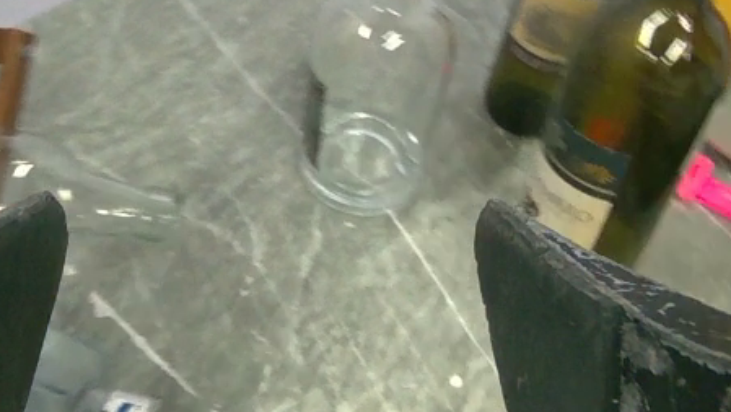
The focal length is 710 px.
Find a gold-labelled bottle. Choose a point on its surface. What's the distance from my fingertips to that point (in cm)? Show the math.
Where the fingertips would meet: at (267, 212), depth ≈ 14.9 cm
Gold-labelled bottle: at (650, 69), depth ≈ 31.7 cm
Ahead = object depth − fingertip depth = 31.7 − 14.9 = 16.8 cm
Right of the fingertips ≈ 16.7 cm
Down from the fingertips ≈ -4.5 cm
Distance = √(ahead² + right² + down²) = √(16.8² + 16.7² + (-4.5)²) = 24.1 cm
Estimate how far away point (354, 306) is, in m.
0.465
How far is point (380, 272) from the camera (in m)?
0.483
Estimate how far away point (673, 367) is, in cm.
7.5
